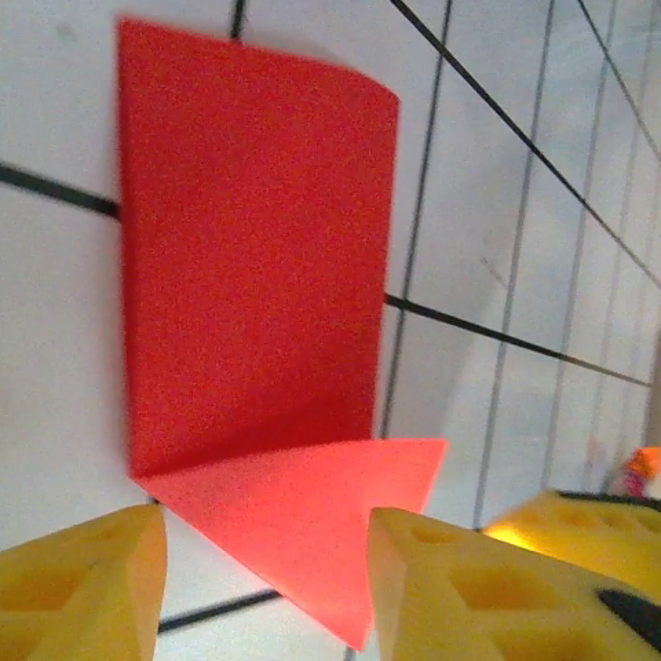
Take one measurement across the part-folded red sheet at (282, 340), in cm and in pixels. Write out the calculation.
Physical span ≈ 16.4 cm
Edges: (270, 51), (293, 601)
Span in pixels = √((293 - 270)² + (601 - 51)²) = 550 px
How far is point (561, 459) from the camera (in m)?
0.365
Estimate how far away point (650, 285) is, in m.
0.513
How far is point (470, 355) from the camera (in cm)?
25.1
